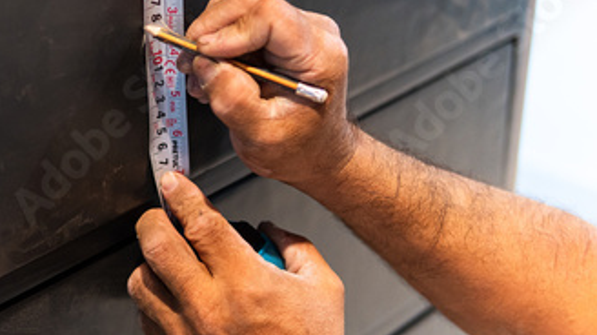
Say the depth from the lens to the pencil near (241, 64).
About 0.805m

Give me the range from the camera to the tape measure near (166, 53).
About 0.848m

